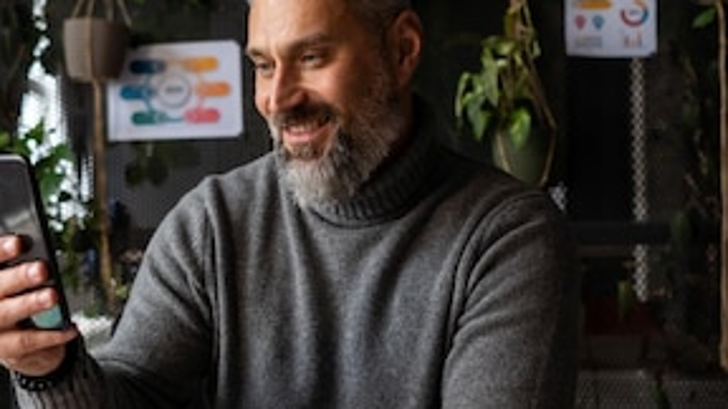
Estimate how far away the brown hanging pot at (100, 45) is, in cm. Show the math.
Endpoints: (62, 42), (130, 42)
True span ≈ 16.6 cm
Span in pixels = 130 - 62 = 68 px
Focal length ≈ 1080 px
Distance from the camera = focal length × true span / span in pixels = 1080 × 16.6 / 68 = 263.6 cm
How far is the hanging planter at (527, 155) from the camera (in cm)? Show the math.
Endpoints: (491, 147), (555, 147)
True span ≈ 15.4 cm
Span in pixels = 555 - 491 = 64 px
Distance from the camera = focal length × true span / span in pixels = 1080 × 15.4 / 64 = 259.9 cm
